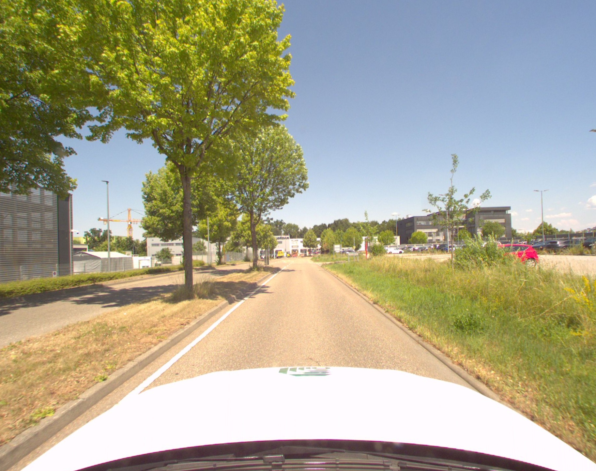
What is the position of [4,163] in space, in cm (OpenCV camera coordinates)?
(-887, -215, 972)

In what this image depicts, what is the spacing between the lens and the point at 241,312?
25.7 ft

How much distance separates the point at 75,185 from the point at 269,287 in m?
8.73

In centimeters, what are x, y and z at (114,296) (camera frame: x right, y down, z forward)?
(-641, 210, 1102)

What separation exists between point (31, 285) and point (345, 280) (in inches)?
606

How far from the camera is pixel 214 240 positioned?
35513 mm

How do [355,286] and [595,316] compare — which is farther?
[355,286]

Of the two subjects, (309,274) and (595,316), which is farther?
(309,274)

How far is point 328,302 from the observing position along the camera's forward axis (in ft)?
29.6

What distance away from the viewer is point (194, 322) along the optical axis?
21.1ft

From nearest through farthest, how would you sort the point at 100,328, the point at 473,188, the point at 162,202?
the point at 100,328
the point at 473,188
the point at 162,202

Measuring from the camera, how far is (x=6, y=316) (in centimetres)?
766

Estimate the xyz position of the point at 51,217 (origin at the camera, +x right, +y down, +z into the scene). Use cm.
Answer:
(-2073, -151, 2678)

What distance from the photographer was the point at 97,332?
219 inches

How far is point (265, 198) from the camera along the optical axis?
19.8 metres

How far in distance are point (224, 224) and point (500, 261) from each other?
27.2 meters

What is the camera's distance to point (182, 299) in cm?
863

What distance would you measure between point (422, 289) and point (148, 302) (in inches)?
306

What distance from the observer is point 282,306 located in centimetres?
855

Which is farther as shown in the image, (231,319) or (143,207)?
(143,207)

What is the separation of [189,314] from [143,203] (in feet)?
65.6

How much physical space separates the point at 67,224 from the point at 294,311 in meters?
29.6

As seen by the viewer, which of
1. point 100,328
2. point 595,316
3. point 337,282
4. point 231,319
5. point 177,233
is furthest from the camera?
point 177,233
